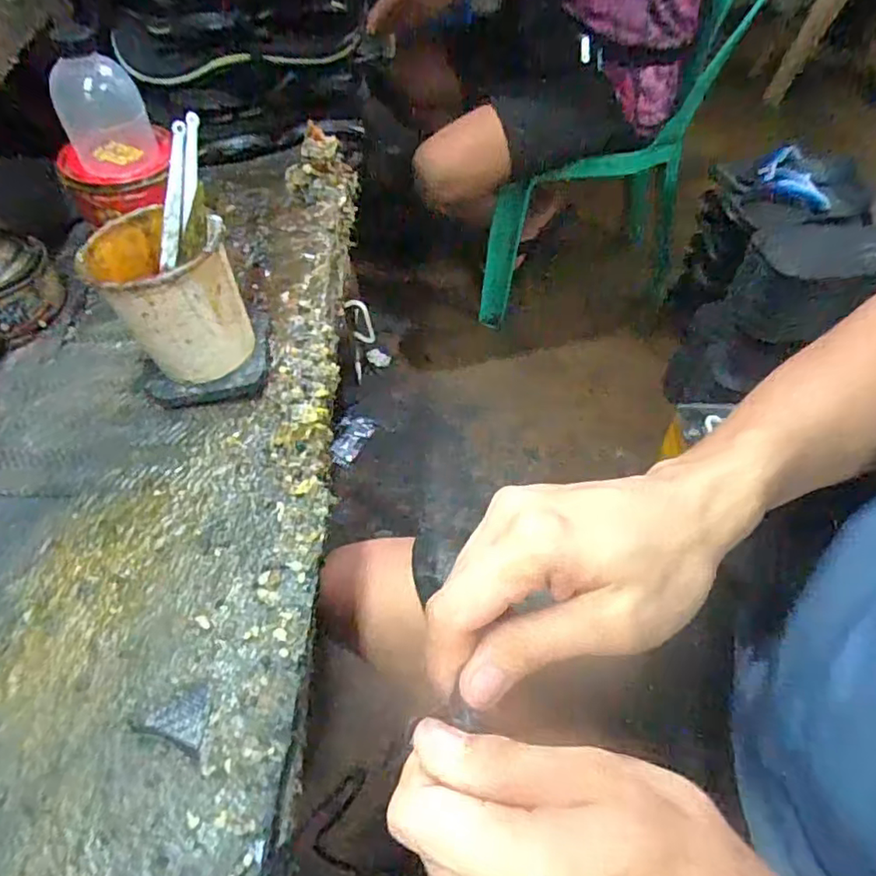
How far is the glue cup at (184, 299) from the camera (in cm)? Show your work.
Opposite edges: (145, 206), (198, 384)
Actual span ~ 13.9 cm
Apparent span = sqrt((198 - 145)**2 + (384 - 206)**2) = 186 px
Focal length ~ 590 px
Distance = focal length * actual span / apparent span = 590 * 13.9 / 186 = 44.1 cm
